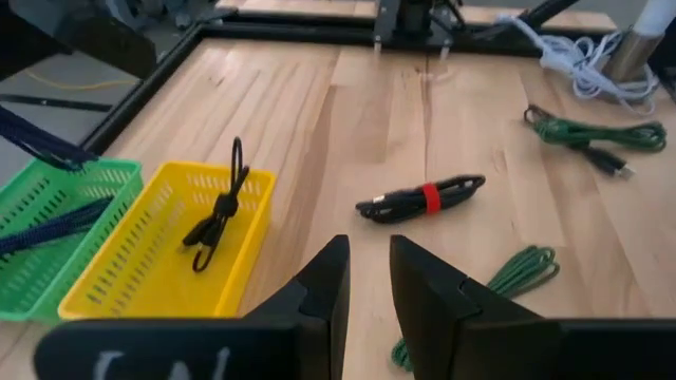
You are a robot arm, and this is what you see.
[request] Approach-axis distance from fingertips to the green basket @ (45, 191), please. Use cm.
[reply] Approximately 22.0 cm.
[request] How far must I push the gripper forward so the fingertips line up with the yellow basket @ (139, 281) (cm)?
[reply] Approximately 15.5 cm.
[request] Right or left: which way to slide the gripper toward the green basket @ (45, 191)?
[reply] Left.
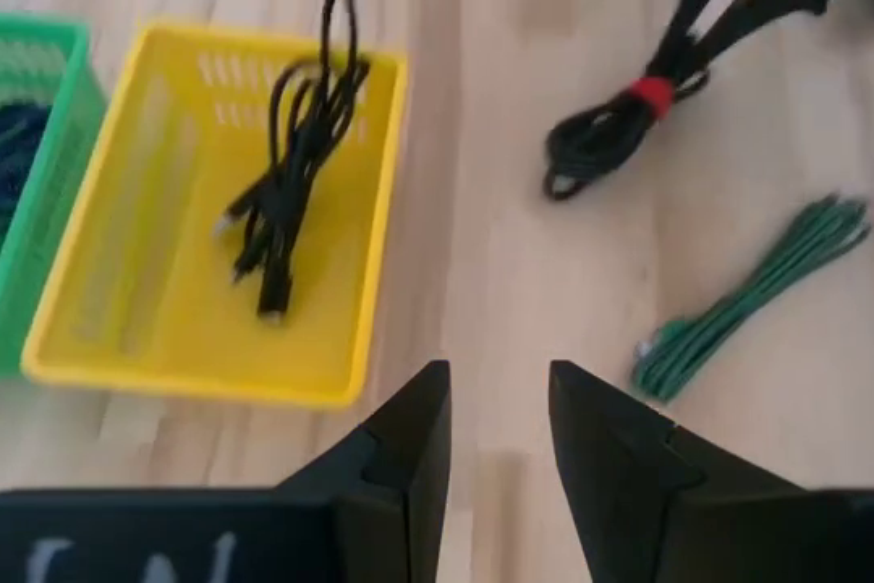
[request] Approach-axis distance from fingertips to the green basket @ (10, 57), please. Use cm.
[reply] Approximately 15.0 cm.
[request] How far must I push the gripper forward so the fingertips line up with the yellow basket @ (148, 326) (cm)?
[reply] Approximately 11.4 cm.
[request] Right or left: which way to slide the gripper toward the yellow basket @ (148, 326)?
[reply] Left.
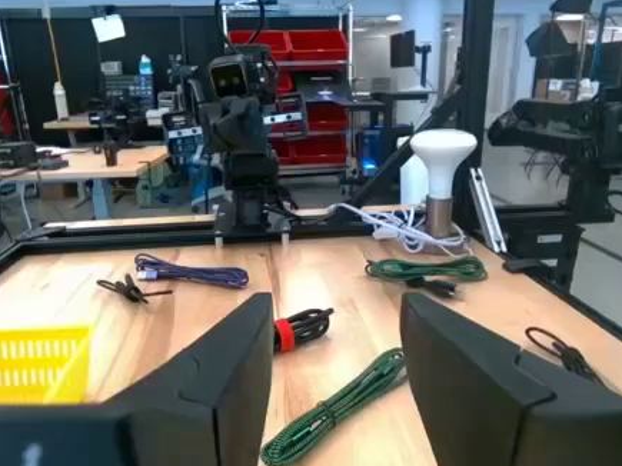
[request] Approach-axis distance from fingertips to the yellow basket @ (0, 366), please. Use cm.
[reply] Approximately 23.3 cm.
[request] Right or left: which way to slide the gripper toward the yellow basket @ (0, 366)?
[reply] Left.
